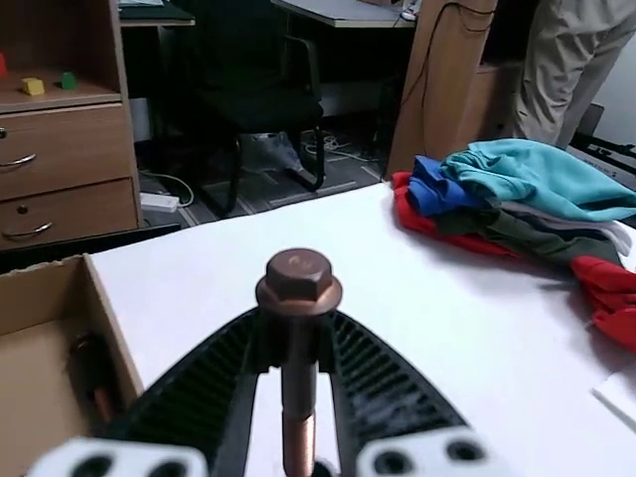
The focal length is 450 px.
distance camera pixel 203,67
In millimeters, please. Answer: approx. 1694 millimeters
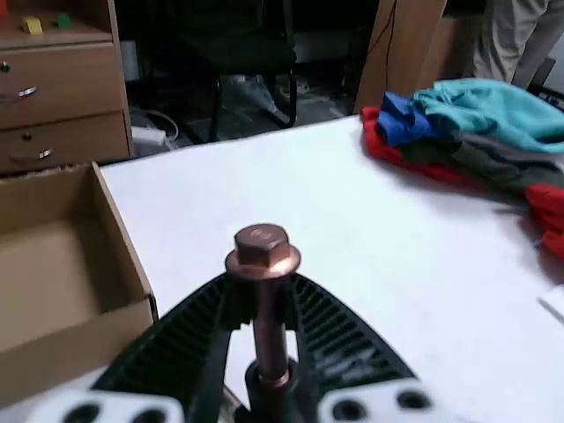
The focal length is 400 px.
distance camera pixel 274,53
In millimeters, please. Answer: approx. 1670 millimeters
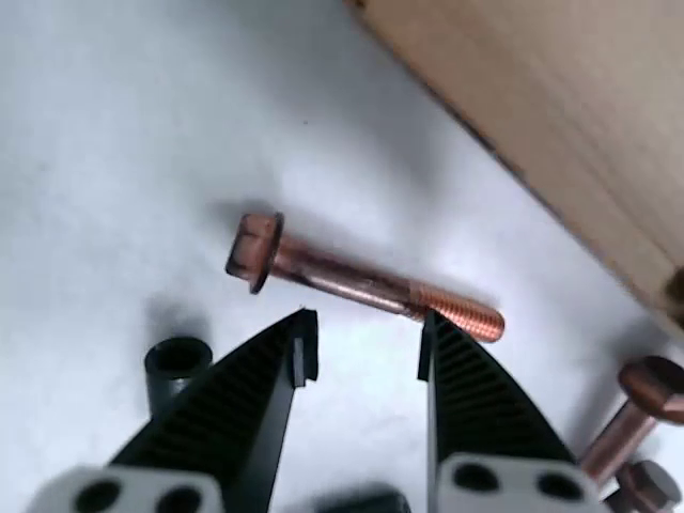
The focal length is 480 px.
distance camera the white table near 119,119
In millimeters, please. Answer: approx. 114 millimeters
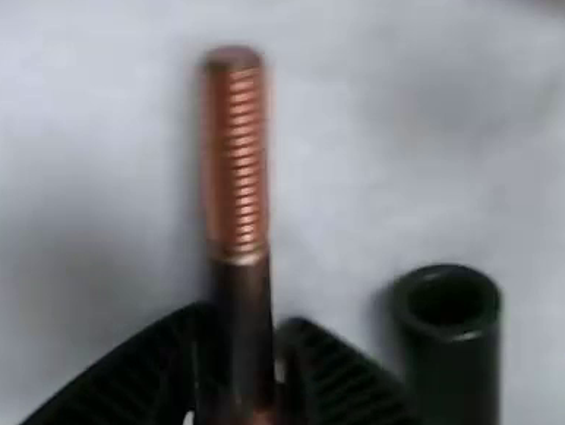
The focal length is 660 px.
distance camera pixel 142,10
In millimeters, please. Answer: approx. 85 millimeters
